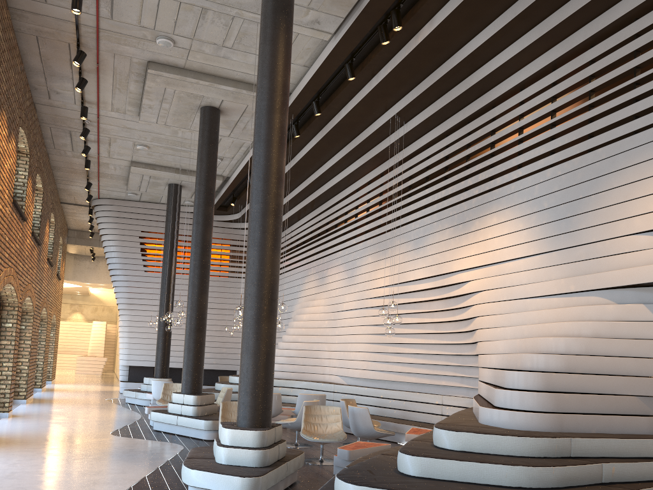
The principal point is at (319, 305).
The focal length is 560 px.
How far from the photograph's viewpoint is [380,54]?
27.2ft

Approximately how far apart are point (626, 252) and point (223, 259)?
14.3 metres

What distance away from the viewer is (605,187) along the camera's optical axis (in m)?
6.10

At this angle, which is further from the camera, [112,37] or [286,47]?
[112,37]

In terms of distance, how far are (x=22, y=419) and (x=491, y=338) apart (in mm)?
8882

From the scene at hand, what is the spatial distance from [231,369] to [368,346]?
7973 millimetres

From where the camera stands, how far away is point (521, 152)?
24.7 ft

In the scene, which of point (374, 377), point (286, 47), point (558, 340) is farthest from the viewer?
point (374, 377)

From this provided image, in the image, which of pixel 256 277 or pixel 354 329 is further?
pixel 354 329

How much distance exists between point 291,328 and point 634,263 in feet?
30.7

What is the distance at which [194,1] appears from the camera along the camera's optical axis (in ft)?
24.0

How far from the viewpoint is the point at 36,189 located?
536 inches

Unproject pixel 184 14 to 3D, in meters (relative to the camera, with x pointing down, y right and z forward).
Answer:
(-4.06, -1.89, 7.86)

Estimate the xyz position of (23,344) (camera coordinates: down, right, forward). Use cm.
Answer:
(95, -721, 1370)

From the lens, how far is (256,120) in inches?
245

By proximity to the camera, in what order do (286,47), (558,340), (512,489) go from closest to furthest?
(512,489) → (558,340) → (286,47)

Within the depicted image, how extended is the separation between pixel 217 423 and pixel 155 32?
20.1 feet

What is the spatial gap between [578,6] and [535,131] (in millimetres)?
1515

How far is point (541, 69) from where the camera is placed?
23.4 feet

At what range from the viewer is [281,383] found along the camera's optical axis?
13143 mm

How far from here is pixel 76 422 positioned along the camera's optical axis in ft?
35.6

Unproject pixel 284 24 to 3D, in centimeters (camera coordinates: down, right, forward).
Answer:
(-314, -39, 628)

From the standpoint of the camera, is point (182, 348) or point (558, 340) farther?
point (182, 348)
